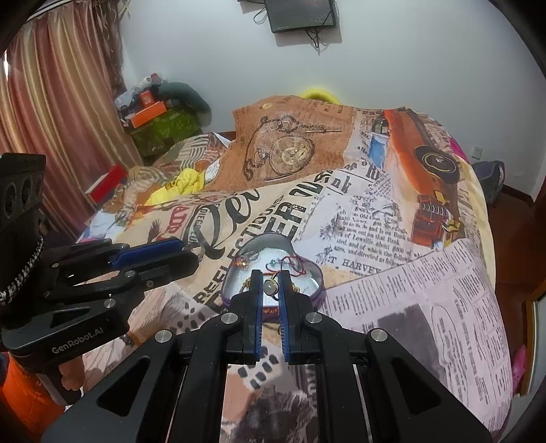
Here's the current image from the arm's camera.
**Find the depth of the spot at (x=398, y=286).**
Looks like 19.4 centimeters.

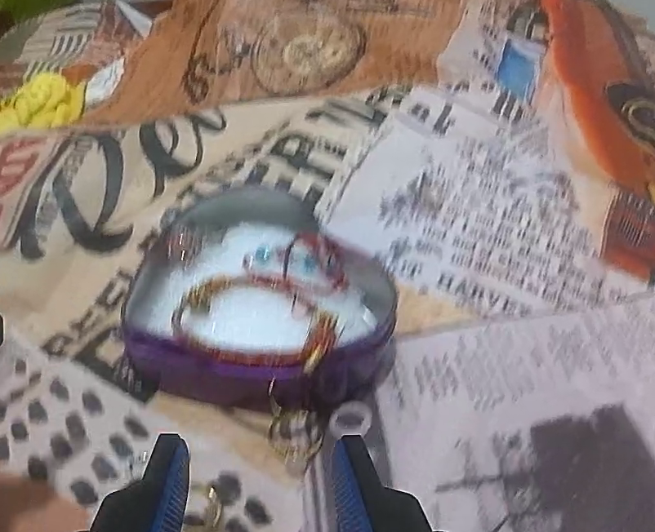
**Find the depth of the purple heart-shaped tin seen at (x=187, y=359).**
Looks like 16.2 centimeters.

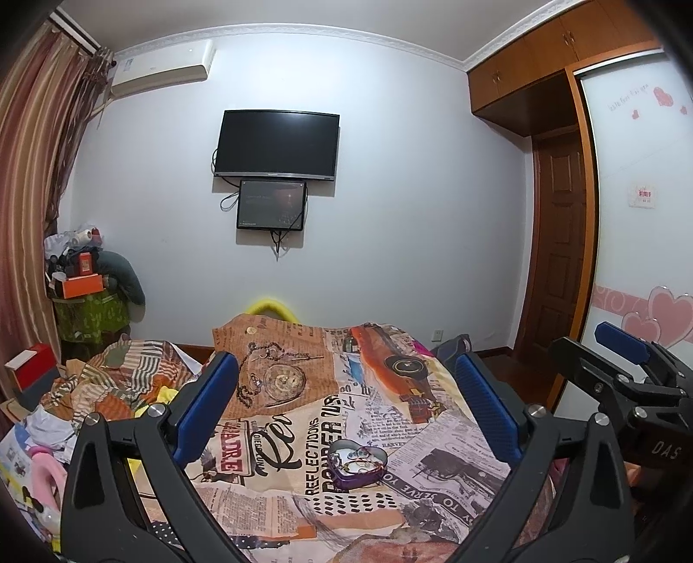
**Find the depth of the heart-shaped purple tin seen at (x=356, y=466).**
Looks like 35.5 centimeters.

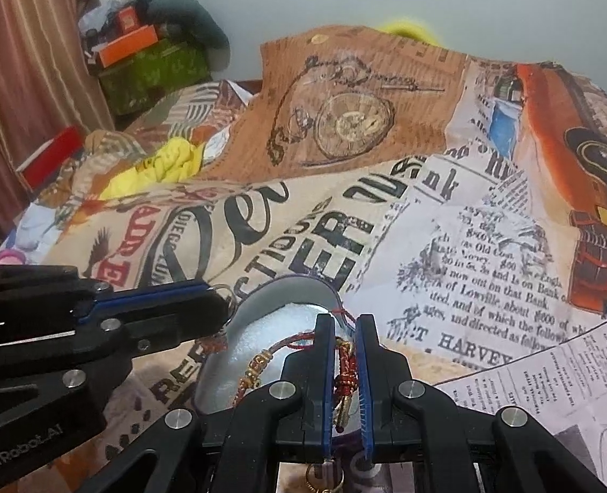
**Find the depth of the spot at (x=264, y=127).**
Looks like 55.8 centimeters.

